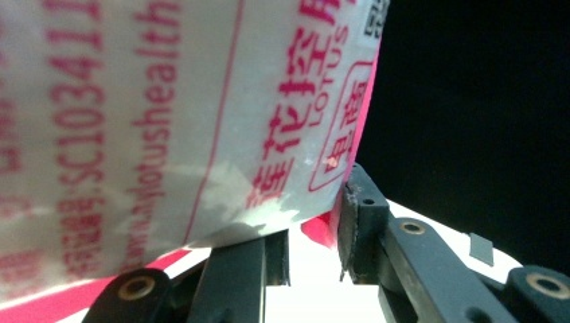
Between the spot at <374, 279> and the spot at <438, 257>, which is at greater depth?
=> spot at <374, 279>
Give me the range from the camera to the spot at <280, 245>. I need it in millimeters.
=> 79
Tell me the distance between the spot at <526, 288> and the spot at <227, 237>. I need it in millimeters.
=> 60
Estimate how far from the lens the spot at <526, 288> is. I need it in millimeters.
=> 55
What's the distance from my viewpoint to the spot at <377, 222>, in millimeters?
=> 75
What's the depth of the spot at <448, 253> in this frame, in millimeters?
=> 62
How far does the spot at <448, 253> sit from the spot at <438, 257>, in millimeters?
=> 3
From the camera, how far is the spot at <227, 237>, in millimeters?
=> 66
